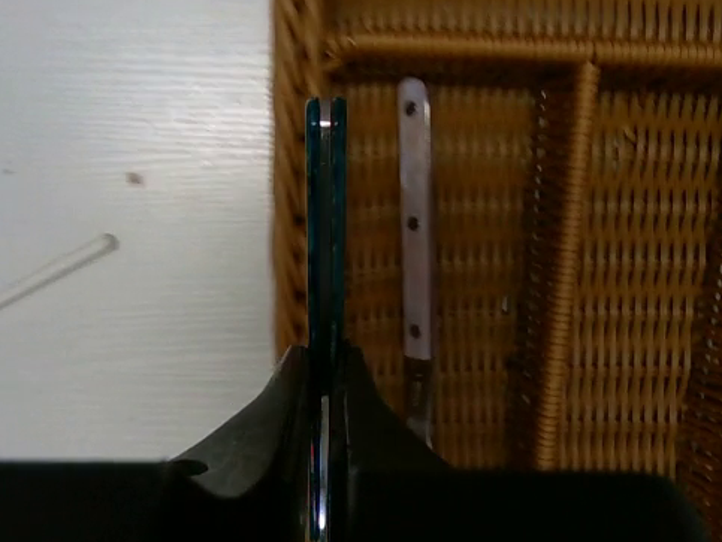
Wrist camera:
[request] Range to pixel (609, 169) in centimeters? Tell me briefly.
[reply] Pixel (609, 169) is at a depth of 25.6 cm.
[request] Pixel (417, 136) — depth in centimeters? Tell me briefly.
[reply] The distance between the lens and pixel (417, 136) is 24.0 cm.
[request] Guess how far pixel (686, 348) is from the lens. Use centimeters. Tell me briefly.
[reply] In this image, the depth of pixel (686, 348) is roughly 26.8 cm.
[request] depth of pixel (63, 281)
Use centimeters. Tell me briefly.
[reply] The z-distance from the camera to pixel (63, 281) is 26.5 cm.
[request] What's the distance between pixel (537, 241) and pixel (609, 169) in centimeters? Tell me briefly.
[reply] In the real scene, pixel (537, 241) and pixel (609, 169) are separated by 4.9 cm, point to point.
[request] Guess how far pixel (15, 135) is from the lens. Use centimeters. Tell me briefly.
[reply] In this image, the depth of pixel (15, 135) is roughly 25.3 cm.
